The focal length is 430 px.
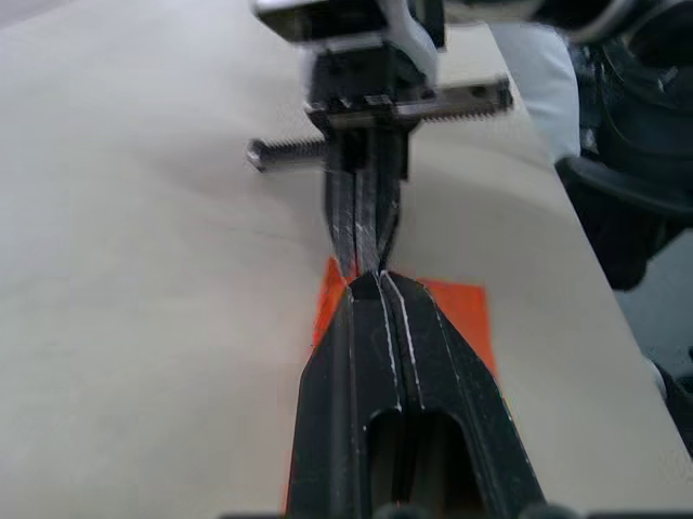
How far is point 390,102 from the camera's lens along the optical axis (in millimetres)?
165

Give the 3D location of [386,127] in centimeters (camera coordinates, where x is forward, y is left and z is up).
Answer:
(17.9, -1.6, 5.5)

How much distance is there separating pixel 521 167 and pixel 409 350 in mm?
283

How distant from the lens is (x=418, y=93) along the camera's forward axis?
6.74 inches

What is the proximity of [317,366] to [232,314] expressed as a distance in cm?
10.9

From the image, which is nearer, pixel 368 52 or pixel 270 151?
pixel 368 52

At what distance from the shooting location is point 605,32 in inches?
10.06

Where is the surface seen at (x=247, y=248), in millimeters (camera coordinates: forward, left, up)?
(198, 46, 5)

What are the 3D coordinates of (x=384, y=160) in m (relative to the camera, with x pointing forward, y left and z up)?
(0.179, -0.016, 0.041)

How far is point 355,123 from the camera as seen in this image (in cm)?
17.6

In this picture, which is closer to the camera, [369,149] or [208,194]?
[369,149]

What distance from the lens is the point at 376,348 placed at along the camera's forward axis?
6.7 centimetres

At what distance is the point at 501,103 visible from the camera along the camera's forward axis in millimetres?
165

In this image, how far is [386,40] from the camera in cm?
16.1

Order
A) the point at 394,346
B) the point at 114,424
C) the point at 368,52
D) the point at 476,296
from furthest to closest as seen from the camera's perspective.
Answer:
the point at 476,296
the point at 368,52
the point at 114,424
the point at 394,346

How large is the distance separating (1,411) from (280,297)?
3.85 inches

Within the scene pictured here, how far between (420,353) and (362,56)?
136 mm

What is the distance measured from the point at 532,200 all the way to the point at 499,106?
131mm

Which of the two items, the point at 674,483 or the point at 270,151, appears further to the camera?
the point at 270,151

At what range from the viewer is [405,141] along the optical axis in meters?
0.189

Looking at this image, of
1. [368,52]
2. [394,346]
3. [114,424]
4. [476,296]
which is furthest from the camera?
[476,296]

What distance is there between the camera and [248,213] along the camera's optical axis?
8.46 inches

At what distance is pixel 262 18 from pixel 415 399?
0.472 feet
